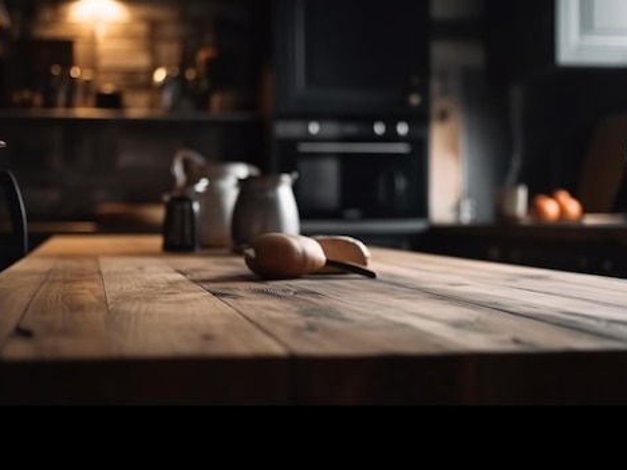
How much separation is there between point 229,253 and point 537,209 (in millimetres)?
1928

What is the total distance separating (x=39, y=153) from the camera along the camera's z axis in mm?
4350

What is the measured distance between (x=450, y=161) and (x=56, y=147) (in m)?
1.87

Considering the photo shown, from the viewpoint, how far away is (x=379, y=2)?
13.8ft

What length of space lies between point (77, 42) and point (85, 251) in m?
2.48

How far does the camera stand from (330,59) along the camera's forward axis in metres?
4.15

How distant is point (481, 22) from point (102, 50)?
1.82 metres

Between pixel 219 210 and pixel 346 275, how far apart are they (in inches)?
42.1

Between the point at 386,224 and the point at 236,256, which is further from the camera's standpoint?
the point at 386,224

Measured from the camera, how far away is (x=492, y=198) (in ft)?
15.1

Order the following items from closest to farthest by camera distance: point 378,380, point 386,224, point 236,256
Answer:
point 378,380 < point 236,256 < point 386,224

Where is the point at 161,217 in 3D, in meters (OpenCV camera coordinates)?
(-0.63, -0.07, 3.93)

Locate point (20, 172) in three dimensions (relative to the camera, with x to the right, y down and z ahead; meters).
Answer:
(-1.35, -0.29, 4.34)

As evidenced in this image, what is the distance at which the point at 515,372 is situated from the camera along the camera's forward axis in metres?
0.61

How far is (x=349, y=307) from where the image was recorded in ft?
2.98

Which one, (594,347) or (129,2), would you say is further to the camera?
(129,2)

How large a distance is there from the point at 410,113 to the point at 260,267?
9.87 feet

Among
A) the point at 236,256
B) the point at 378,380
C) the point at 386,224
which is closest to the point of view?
the point at 378,380

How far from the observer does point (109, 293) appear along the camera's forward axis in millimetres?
1052

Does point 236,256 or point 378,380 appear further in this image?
point 236,256

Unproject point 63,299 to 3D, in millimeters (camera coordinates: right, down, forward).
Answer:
(-259, 67, 980)

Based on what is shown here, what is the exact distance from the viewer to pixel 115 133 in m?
4.44

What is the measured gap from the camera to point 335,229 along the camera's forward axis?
4036 mm
